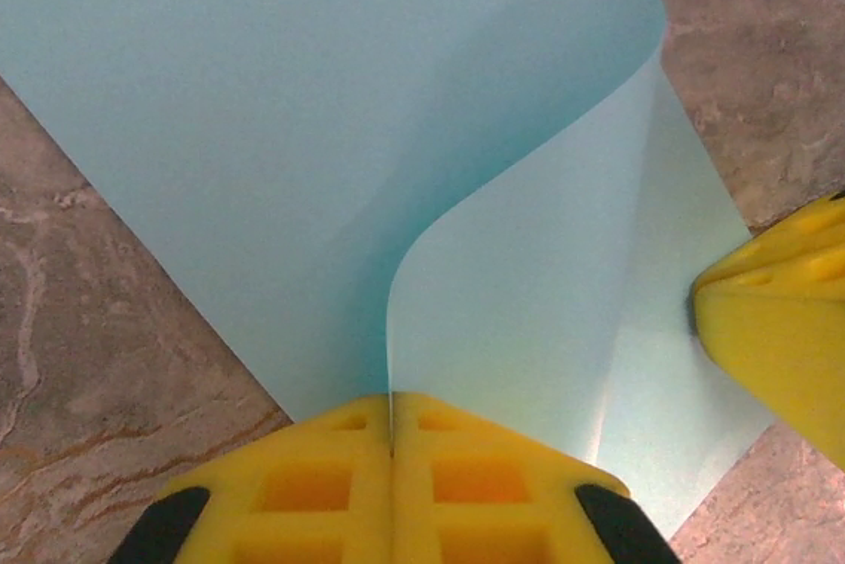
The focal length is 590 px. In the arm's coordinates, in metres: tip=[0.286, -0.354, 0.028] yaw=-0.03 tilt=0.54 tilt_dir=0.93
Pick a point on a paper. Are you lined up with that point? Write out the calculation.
Paper: pixel (289, 57)
Going straight down, the gripper lands at: (370, 406)
Gap right in the image ≈ -0.014 m
Gap up in the image ≈ 0.060 m
Image right, in the arm's axes = (cos(yaw), sin(yaw)) = (cos(-0.03), sin(-0.03)) = (1.000, -0.030)
Image up, in the arm's axes = (-sin(yaw), cos(yaw)) = (0.030, 1.000)
Move = gap right × image right + gap up × image up = -0.014 × (1.000, -0.030) + 0.060 × (0.030, 1.000) = (-0.012, 0.060) m
Target = tip + move = (0.286, -0.354) + (-0.012, 0.060) = (0.274, -0.294) m
Length of the move = √((-0.012)² + 0.060²) = 0.061 m
Lined up (within 0.02 m)? 0.061 ≥ 0.02, so no
